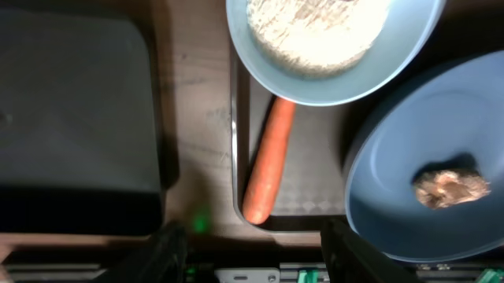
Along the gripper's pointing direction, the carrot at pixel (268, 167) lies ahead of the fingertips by 118mm.
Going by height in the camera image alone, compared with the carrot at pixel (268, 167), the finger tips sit lower.
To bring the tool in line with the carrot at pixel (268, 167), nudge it right.
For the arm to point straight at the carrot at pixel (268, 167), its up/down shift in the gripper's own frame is 45mm down.
